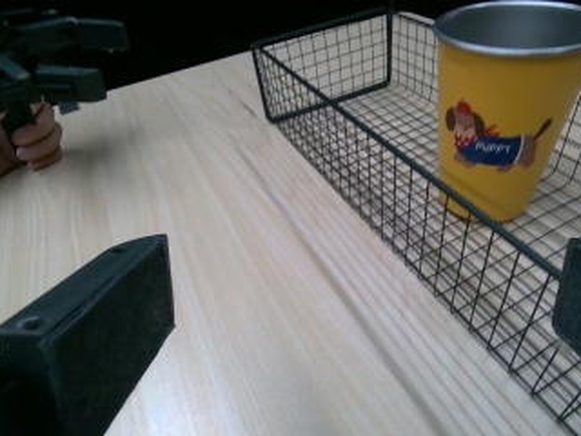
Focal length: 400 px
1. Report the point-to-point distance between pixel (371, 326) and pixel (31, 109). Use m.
approximately 0.341 m
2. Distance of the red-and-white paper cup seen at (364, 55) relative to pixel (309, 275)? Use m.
There isn't a red-and-white paper cup in this view.
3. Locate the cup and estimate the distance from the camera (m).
(512, 109), 0.186 m
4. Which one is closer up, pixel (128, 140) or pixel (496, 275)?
pixel (496, 275)
